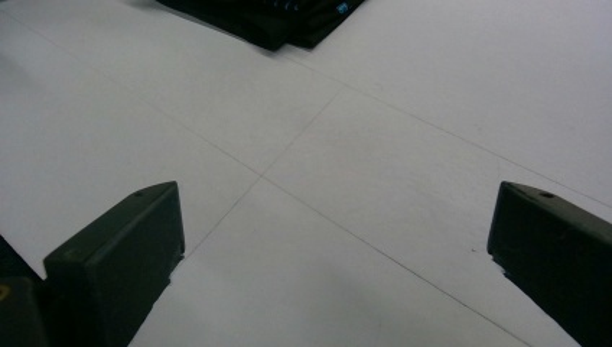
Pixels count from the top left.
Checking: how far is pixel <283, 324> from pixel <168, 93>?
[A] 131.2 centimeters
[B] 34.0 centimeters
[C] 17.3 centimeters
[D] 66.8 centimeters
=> [C]
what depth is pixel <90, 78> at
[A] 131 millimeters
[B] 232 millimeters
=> [B]
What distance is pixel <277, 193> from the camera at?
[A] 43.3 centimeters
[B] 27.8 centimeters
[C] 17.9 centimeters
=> [C]
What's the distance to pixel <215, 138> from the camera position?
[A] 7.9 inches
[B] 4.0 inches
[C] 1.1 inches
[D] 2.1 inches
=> [A]
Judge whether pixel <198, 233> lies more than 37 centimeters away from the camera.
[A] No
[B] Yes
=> [A]
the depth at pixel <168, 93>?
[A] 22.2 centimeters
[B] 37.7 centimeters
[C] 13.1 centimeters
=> [A]
